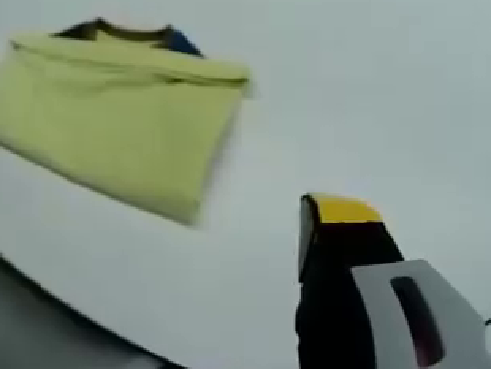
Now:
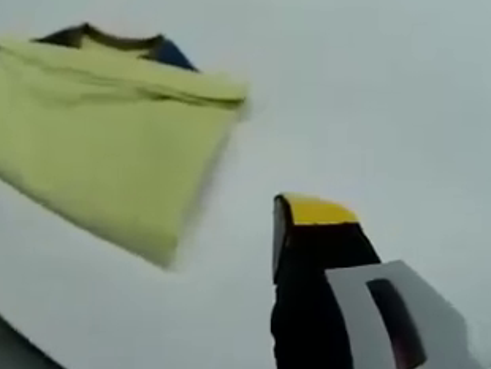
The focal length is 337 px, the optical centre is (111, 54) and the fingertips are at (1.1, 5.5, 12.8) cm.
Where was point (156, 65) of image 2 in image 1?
[167, 53]
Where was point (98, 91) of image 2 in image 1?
[117, 77]
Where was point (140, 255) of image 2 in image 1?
[166, 217]
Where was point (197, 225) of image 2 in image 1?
[214, 189]
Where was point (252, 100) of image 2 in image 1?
[254, 81]
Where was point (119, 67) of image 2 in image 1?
[134, 56]
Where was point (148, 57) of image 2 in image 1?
[160, 46]
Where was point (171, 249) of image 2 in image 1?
[194, 210]
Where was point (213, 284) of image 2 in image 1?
[231, 239]
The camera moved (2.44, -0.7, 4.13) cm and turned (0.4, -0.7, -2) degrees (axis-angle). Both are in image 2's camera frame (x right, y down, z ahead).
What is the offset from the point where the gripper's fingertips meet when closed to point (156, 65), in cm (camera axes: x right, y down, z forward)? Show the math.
Match in image 1: (167, 53)
Lens distortion: too large to triangulate
Depth ≈ 35.1 cm
Right of the camera = (x − centre x) × depth ÷ focal length = (156 − 111) × 35.1 ÷ 337 = 4.7 cm
Down from the camera = (y − centre y) × depth ÷ focal length = (65 − 54) × 35.1 ÷ 337 = 1.1 cm
Offset = (right, down, depth) − fingertips = (4.7, 1.1, 35.1) − (1.1, 5.5, 12.8) = (3.6, -4.4, 22.3) cm
Would closing now pinch that exact spot? no
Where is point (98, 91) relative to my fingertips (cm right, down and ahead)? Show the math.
Match in image 1: (117, 77)
Lens distortion: small
With the camera's turn undone = (117, 77) rotated by (-0.4, 0.7, 2) degrees = (120, 80)
Shift in x = 120 − 98 = 22 px
Pixels from centre = 120 − 111 = 9 px
Depth = (focal length × move right − pixels from centre × move ahead) ÷ shift = (337 × 2.44 − 9 × 4.13) ÷ 22 = (822.28 − 37.17) ÷ 22 = 785.11 ÷ 22 = 35.7 cm
Right of the camera = (x − centre x) × depth ÷ focal length = (98 − 111) × 35.7 ÷ 337 = -1.4 cm
Down from the camera = (y − centre y) × depth ÷ focal length = (91 − 54) × 35.7 ÷ 337 = 3.9 cm
Offset = (right, down, depth) − fingertips = (-1.4, 3.9, 35.7) − (1.1, 5.5, 12.8) = (-2.5, -1.6, 22.9) cm
Would closing now pinch that exact spot? no
